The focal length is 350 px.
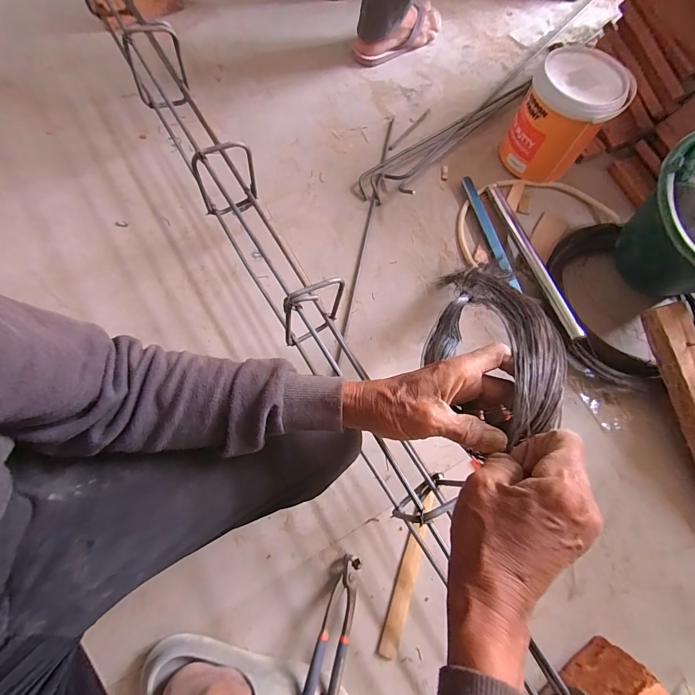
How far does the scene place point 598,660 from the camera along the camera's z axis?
1.572 feet

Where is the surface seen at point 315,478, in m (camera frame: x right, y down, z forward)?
(-0.037, 0.150, 0.401)

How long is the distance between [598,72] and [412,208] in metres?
0.370

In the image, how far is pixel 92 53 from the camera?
0.793 m

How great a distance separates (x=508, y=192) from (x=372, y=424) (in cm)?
65.3

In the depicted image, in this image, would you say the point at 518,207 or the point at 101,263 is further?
the point at 518,207

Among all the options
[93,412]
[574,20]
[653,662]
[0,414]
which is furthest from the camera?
[574,20]

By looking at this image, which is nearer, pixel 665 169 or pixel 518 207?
pixel 665 169

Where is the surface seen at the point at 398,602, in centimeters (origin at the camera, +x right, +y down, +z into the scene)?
(7.5, 37.3, 51.4)

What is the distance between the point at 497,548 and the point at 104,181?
87.5cm

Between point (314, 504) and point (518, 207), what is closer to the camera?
point (314, 504)

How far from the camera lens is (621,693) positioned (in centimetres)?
42.8

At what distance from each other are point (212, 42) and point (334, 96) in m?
0.317

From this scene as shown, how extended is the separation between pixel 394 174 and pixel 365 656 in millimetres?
828

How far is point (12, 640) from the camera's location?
25.1 cm

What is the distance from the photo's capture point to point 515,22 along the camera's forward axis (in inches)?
33.42

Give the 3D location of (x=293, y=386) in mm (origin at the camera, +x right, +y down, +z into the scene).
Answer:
(-46, 34, 301)

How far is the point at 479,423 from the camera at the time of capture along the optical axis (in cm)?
28.0

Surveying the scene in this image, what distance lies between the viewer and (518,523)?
0.684ft

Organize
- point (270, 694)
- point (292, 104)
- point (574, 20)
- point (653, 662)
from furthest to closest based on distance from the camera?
point (574, 20) → point (292, 104) → point (653, 662) → point (270, 694)

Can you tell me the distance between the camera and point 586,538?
208 mm

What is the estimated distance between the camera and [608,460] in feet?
1.932

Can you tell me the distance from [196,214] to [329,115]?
0.356 meters
